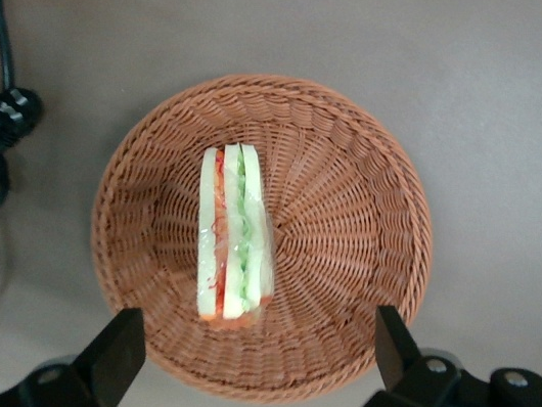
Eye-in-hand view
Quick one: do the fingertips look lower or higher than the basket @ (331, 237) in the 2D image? The fingertips are lower in the 2D image.
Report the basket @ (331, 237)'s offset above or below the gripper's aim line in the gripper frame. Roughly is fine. It's 4 cm down.
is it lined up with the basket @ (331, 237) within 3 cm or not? no
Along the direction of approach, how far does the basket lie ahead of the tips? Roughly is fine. About 21 cm.
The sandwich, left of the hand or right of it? The answer is left.
